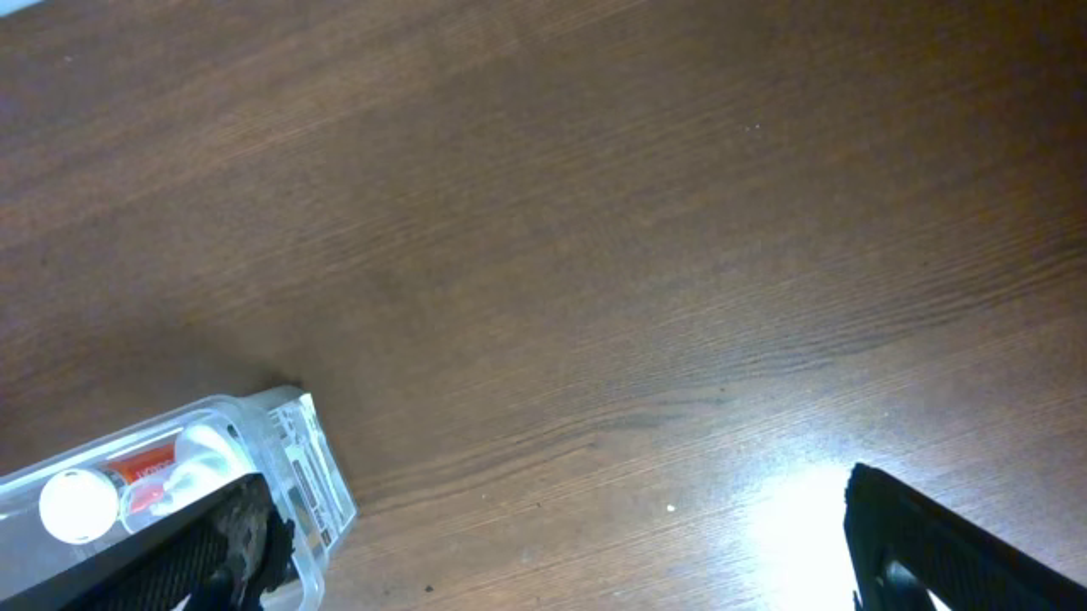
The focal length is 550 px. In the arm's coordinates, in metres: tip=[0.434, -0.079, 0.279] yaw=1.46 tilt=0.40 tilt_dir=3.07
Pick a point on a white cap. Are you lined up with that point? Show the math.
White cap: at (77, 503)
Going straight down, the gripper lands at: (546, 341)
Offset right in the picture ≈ -0.213 m
Offset up in the picture ≈ -0.063 m
Picture right, in the arm's axes = (cos(yaw), sin(yaw)) = (cos(1.46), sin(1.46)) = (0.111, 0.994)
Picture up, in the arm's axes = (-sin(yaw), cos(yaw)) = (-0.994, 0.111)
Move = offset right × picture right + offset up × picture up = -0.213 × (0.111, 0.994) + (-0.063) × (-0.994, 0.111) = (0.039, -0.219) m
Target = tip + move = (0.434, -0.079) + (0.039, -0.219) = (0.473, -0.298) m
Length of the move = √(0.039² + (-0.219)²) = 0.222 m
Lined up (within 0.02 m)? 0.222 ≥ 0.02, so no
